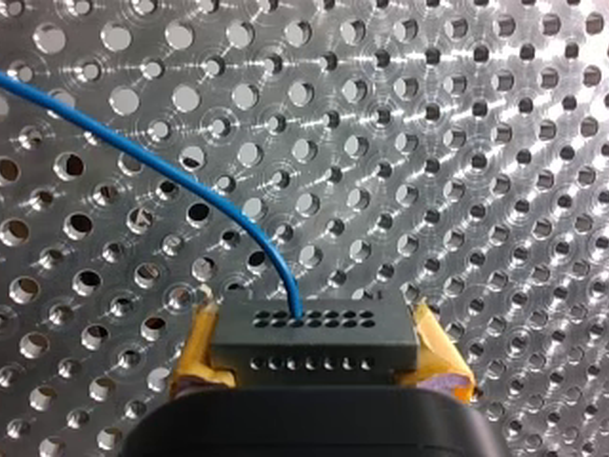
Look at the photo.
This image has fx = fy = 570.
### Where along the depth axis is the perforated metal table at x=568, y=143, counting from the camera?
[A] 24 cm
[B] 12 cm
A

### Would you say pixel x=295, y=31 or the dark grey multi-pin connector at x=318, y=341 is farther from the camera?
[A] the dark grey multi-pin connector at x=318, y=341
[B] pixel x=295, y=31
B

### Estimate depth: pixel x=217, y=29.
[A] 7 cm
[B] 19 cm
[C] 4 cm
[D] 11 cm
B

### What is the distance between the camera and pixel x=82, y=63?
[A] 11 cm
[B] 19 cm
[C] 6 cm
[D] 33 cm
B

### Would you say pixel x=349, y=29 is behind pixel x=423, y=362, depth-wise, from the camera's view?
[A] No
[B] Yes
B

### What is the depth value of pixel x=255, y=166?
[A] 21 cm
[B] 57 cm
[C] 34 cm
[D] 12 cm
A

